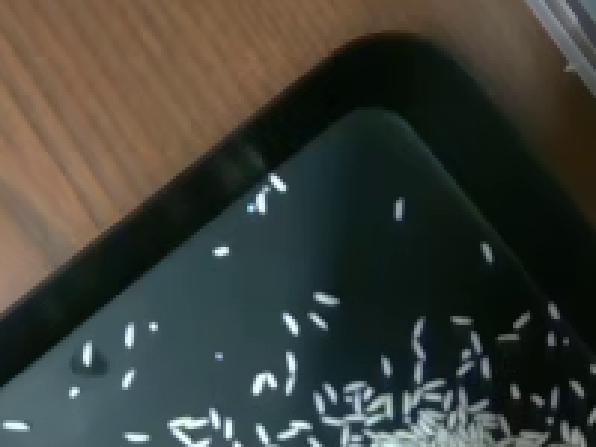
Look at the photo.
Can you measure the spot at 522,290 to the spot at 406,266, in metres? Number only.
0.036

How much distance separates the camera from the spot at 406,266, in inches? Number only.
11.2

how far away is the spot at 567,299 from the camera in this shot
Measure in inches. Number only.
11.2

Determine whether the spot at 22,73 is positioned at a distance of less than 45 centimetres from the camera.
Yes.

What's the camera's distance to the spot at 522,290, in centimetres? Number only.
28.6

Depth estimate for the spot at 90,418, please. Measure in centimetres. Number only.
27.1

